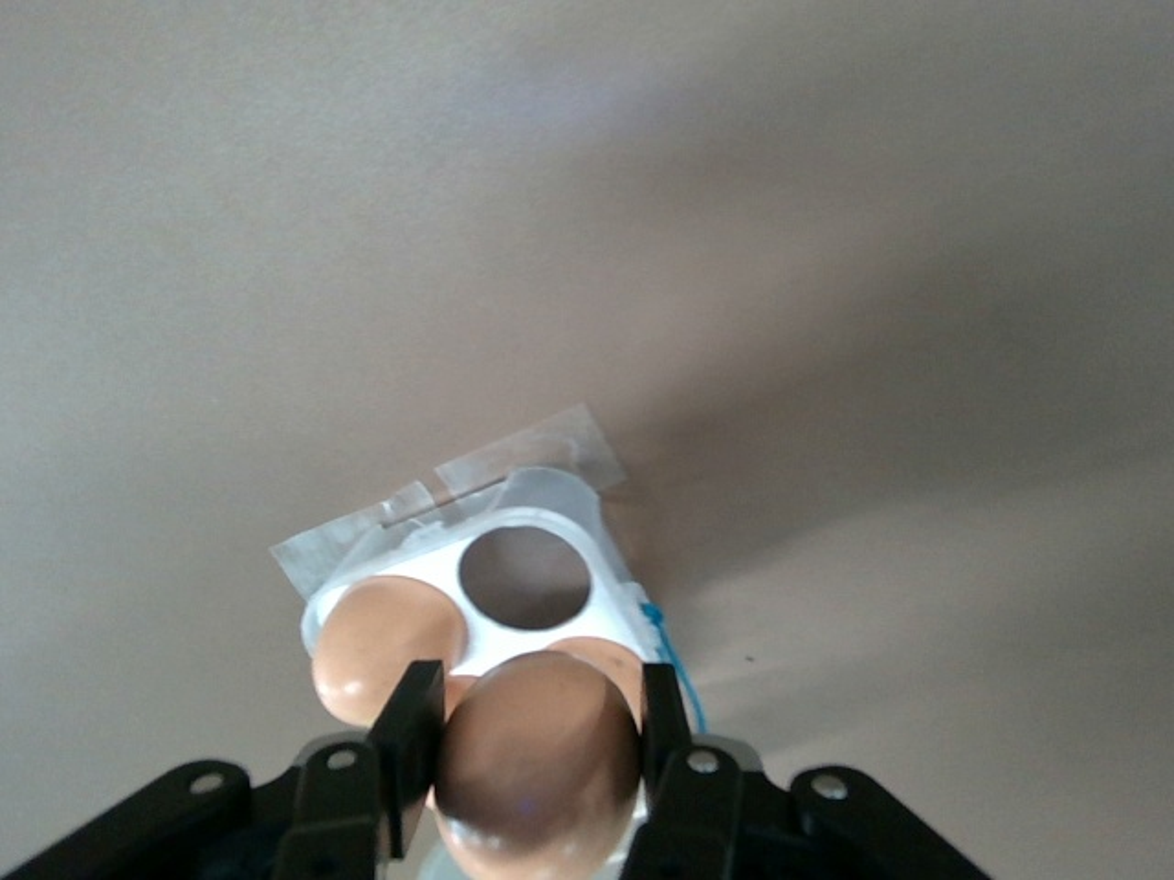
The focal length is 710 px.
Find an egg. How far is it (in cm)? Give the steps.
Pixel: (389, 622)
Edge pixels: (315, 687), (444, 596)
Apparent size = sqrt((444 - 315)**2 + (687 - 596)**2) = 158 px
Actual size ~ 4.5 cm
Distance = focal length * actual size / apparent size = 710 * 4.5 / 158 = 20.2 cm
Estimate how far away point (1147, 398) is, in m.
0.214
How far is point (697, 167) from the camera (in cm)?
19.6
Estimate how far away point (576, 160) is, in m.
0.197
